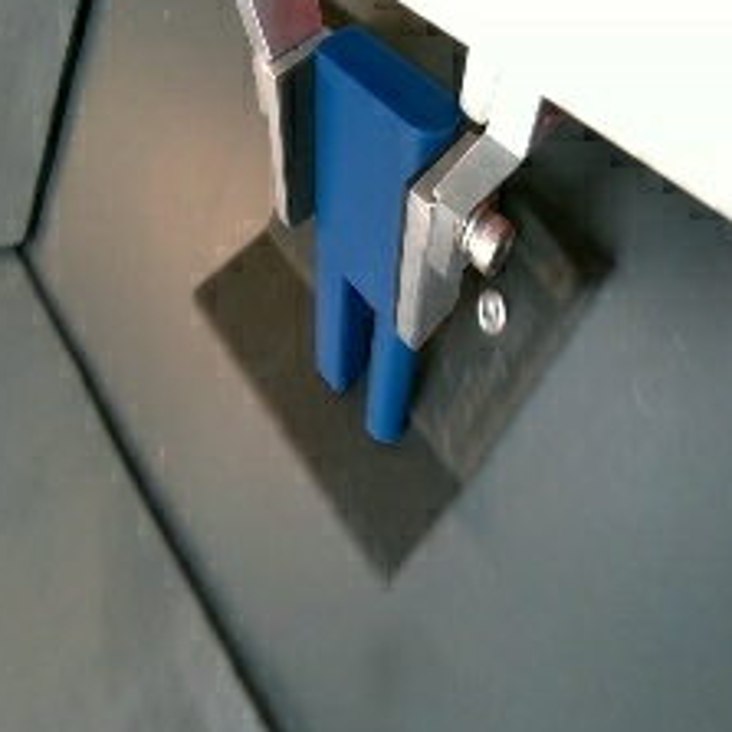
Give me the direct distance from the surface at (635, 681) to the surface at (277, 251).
18.1 cm.
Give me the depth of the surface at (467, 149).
10.7 cm.
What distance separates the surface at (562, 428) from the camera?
18.0 cm.
